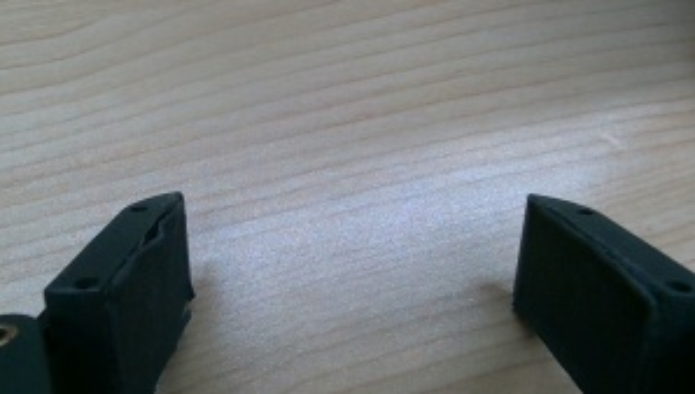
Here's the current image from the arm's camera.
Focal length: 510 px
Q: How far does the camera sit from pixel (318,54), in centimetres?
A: 14.0
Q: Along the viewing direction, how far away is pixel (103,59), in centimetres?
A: 13.4
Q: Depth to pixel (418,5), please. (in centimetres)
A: 15.3
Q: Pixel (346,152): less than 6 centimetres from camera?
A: no
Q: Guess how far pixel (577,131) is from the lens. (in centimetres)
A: 13.3
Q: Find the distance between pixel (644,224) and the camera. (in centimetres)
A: 12.1
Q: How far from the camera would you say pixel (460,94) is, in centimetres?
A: 13.6
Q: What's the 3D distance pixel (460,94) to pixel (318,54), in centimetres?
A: 4.0
